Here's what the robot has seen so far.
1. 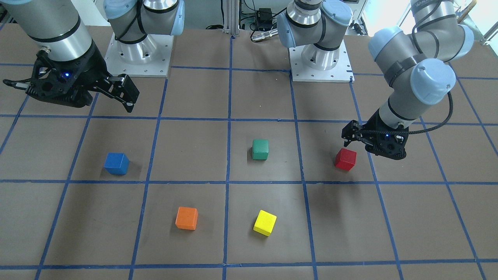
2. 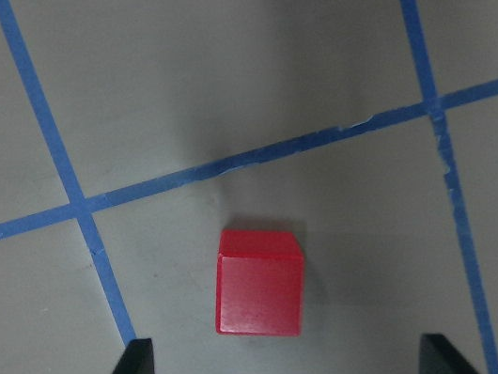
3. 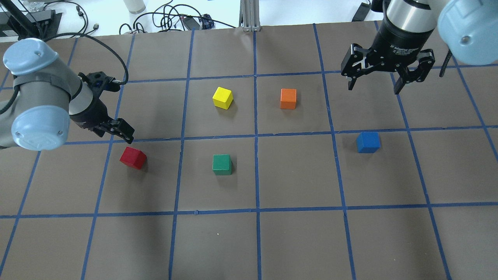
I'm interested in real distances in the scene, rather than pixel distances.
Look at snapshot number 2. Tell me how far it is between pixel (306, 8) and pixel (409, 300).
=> approx 20.3 centimeters
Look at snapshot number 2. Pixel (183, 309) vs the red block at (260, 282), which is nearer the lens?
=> Looks like the red block at (260, 282).
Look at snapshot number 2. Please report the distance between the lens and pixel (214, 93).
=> 27.0 centimeters, roughly.
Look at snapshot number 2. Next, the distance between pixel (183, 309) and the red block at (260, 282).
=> About 8.3 centimeters apart.
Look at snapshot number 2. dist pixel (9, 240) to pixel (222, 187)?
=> 14.1 centimeters or so.
